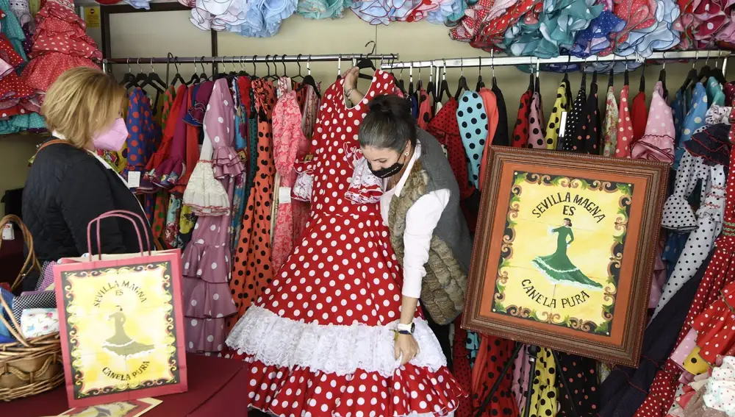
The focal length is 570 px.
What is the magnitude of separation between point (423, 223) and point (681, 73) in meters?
1.57

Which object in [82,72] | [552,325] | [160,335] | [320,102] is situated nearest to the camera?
[160,335]

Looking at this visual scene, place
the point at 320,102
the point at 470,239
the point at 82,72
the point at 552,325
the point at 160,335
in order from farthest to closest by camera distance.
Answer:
1. the point at 320,102
2. the point at 470,239
3. the point at 552,325
4. the point at 82,72
5. the point at 160,335

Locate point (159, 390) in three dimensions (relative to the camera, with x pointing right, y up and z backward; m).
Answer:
(-0.48, -0.42, -1.32)

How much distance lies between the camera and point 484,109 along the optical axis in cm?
250

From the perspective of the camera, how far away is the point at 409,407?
2012 millimetres

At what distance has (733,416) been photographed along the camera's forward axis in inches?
68.7

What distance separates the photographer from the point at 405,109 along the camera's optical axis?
2.11 metres

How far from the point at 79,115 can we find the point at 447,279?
1408mm

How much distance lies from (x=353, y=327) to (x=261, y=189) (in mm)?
932

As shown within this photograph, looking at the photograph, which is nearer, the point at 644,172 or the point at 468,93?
the point at 644,172

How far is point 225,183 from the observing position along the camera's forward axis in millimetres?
2773

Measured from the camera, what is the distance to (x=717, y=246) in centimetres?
206

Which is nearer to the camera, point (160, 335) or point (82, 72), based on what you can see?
point (160, 335)

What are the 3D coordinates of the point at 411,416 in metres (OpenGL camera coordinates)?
(0.16, -0.74, -2.05)

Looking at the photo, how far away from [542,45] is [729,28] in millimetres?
722

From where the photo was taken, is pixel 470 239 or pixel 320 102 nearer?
pixel 470 239

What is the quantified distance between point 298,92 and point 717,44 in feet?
6.11

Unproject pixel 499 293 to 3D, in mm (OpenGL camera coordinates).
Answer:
(464, -300, -2016)

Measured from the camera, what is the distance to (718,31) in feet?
7.69

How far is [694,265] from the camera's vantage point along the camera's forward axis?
2217 millimetres

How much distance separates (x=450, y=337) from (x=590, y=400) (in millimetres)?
656

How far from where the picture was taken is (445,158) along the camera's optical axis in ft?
7.21
